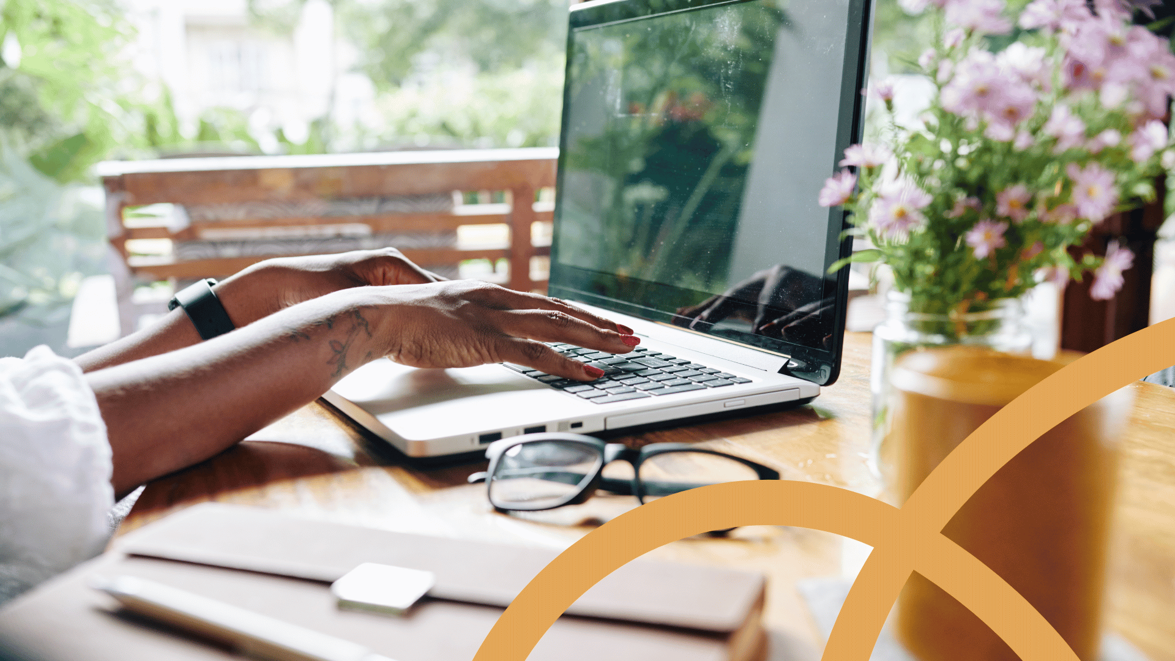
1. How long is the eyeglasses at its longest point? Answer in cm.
The maximum extent of the eyeglasses is roughly 14.1 centimeters.
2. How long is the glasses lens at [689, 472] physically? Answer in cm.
The length of the glasses lens at [689, 472] is about 5.1 centimeters.
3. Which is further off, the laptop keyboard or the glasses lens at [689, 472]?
Between the laptop keyboard and the glasses lens at [689, 472], the more distant from the lens is the laptop keyboard.
